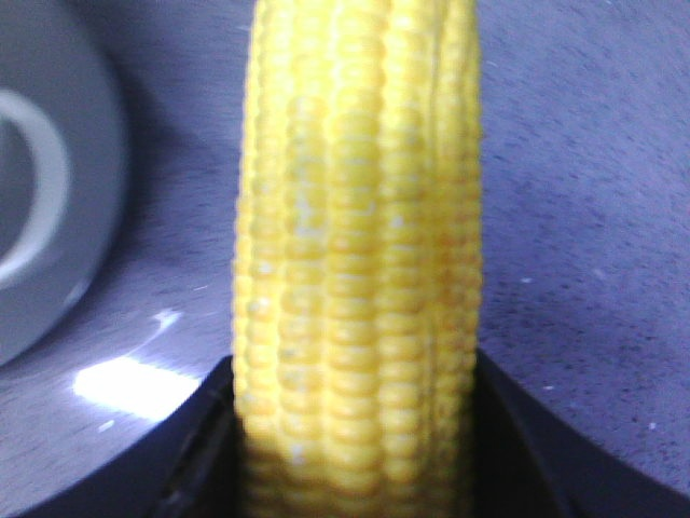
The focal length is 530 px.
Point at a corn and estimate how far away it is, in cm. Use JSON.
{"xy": [360, 249], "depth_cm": 7.7}
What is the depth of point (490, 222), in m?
0.290
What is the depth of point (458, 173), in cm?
8.4
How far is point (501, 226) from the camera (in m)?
0.289
